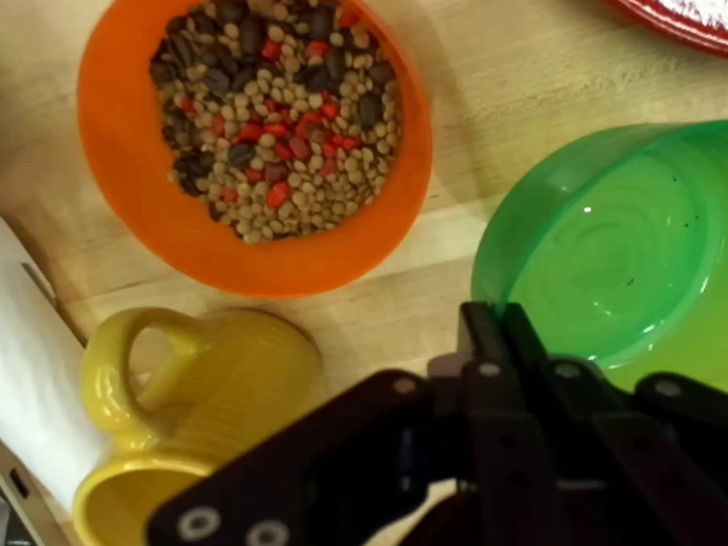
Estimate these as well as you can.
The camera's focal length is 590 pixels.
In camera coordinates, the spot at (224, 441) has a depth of 22.8 centimetres.
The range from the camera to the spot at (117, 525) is 25.6 centimetres.
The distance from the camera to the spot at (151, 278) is 30.1 centimetres.
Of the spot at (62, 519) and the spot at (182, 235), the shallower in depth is the spot at (182, 235).
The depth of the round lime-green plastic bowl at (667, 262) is 21.0 centimetres.
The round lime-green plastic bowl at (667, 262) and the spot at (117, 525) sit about 24.6 centimetres from each other.
